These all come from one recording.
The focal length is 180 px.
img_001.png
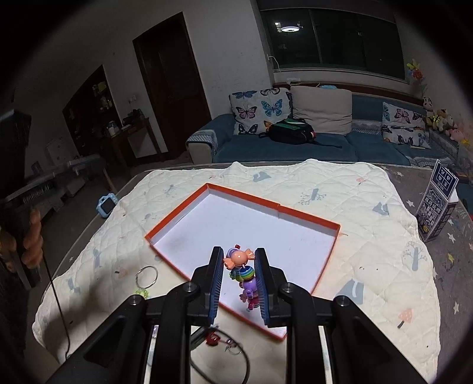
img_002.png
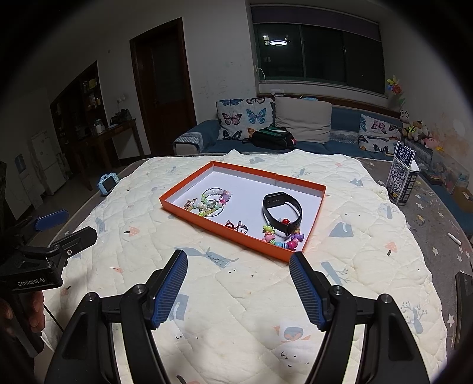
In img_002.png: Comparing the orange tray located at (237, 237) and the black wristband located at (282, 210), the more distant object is the black wristband.
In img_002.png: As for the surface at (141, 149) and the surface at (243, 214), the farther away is the surface at (141, 149).
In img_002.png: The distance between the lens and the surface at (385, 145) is 1.38 metres.
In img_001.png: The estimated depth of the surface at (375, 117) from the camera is 1.30 metres.
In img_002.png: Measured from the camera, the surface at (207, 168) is 0.47 metres away.
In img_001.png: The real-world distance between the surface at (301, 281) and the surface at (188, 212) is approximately 0.27 metres.
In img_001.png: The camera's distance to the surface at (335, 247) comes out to 0.25 metres.
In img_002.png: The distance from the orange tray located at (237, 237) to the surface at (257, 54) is 2.76 metres.
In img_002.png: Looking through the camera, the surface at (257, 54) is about 1.93 metres away.
